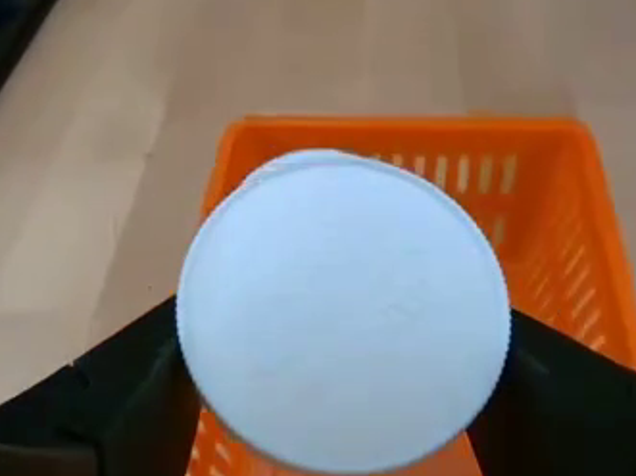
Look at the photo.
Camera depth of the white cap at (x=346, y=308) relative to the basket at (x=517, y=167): closer.
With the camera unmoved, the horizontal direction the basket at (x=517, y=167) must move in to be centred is left.
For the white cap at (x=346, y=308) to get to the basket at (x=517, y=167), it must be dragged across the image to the right.
